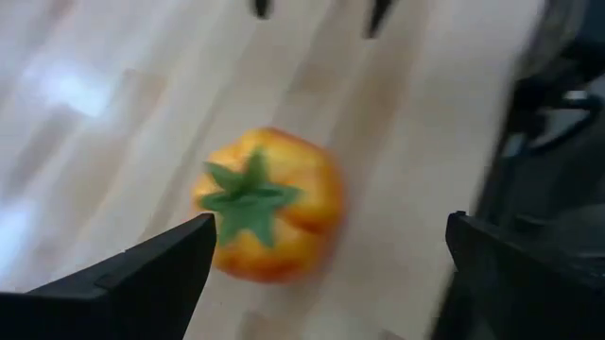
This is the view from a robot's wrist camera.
(1) Estimate the camera's range to the spot at pixel 454,34. Give it in inches. Use a full sentence.
Solution: The distance between the lens and the spot at pixel 454,34 is 8.2 inches.
(2) Could you estimate how far the spot at pixel 19,134 is from the camera? Give it in inches. Use a full sentence.
Solution: The spot at pixel 19,134 lies at roughly 9.6 inches from the camera.
(3) From the camera's point of view, is the spot at pixel 409,170 more than 5 inches away? Reply YES or NO.
Solution: YES
(4) What is the depth value of the spot at pixel 428,178? Give it in inches. Use a full sentence.
Solution: The estimated depth of the spot at pixel 428,178 from the camera is 7.4 inches.
(5) How far off is the spot at pixel 63,79 from whoever took this picture? Give it in inches. Use a full sentence.
Solution: The camera is separated from the spot at pixel 63,79 by 9.9 inches.
(6) How far from the camera would you say the spot at pixel 104,72 is? Give it in inches. Tell me briefly.
Solution: The spot at pixel 104,72 sits 9.7 inches from the camera.
(7) I'd like to know the distance between the spot at pixel 104,72 and the spot at pixel 428,178. Give it in inches. Use a full sentence.
Solution: The spot at pixel 428,178 lies at a distance from the spot at pixel 104,72 of about 10.3 inches.
(8) What's the camera depth reading for the spot at pixel 232,250? Give it in inches. Use a full sentence.
Solution: The range from the camera to the spot at pixel 232,250 is 5.3 inches.
